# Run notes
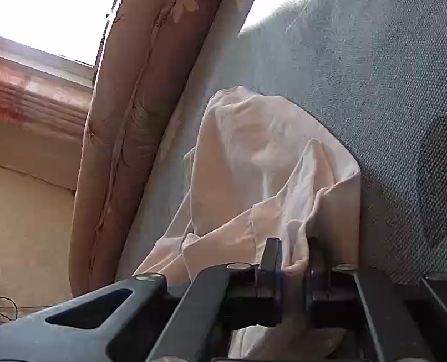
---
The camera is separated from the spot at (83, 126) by 273 cm.
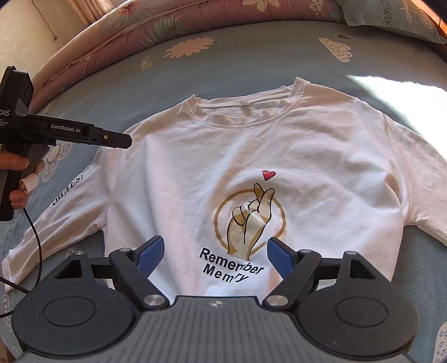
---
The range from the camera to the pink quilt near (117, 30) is 54 cm.
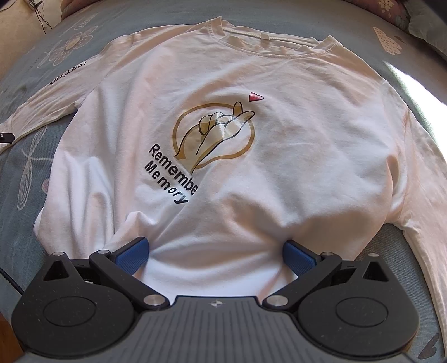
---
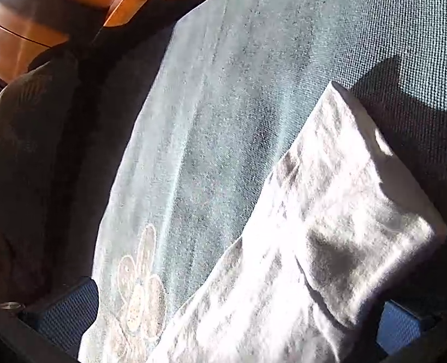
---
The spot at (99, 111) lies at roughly 64 cm from the camera.
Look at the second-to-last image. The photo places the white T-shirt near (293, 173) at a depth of 15 cm.
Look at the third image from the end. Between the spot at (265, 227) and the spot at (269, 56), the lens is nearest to the spot at (265, 227).
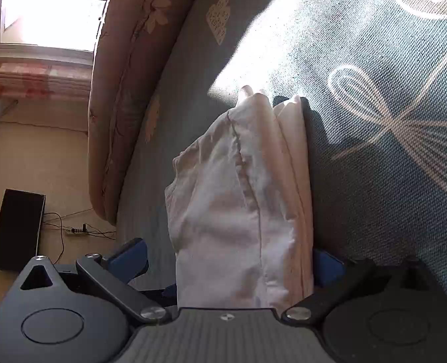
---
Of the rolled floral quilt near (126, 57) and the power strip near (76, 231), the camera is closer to the rolled floral quilt.
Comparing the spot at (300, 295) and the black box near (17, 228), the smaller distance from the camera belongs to the spot at (300, 295).
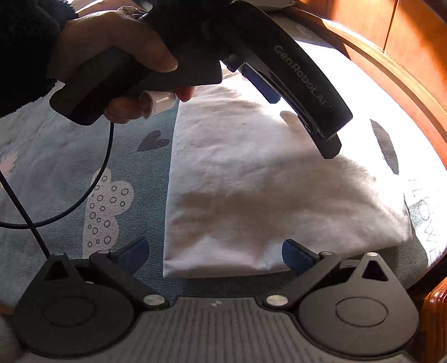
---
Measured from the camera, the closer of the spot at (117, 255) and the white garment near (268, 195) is the spot at (117, 255).
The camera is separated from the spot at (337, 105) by 9 cm.
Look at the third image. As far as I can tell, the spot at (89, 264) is 8 cm from the camera.
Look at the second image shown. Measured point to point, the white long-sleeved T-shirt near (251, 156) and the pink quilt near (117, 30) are 76 cm apart.
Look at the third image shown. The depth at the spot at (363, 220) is 13 cm.
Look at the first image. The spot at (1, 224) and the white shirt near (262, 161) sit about 264 cm from each other.
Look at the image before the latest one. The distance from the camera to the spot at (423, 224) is 7 cm.
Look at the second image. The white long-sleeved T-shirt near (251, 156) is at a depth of 25 cm.
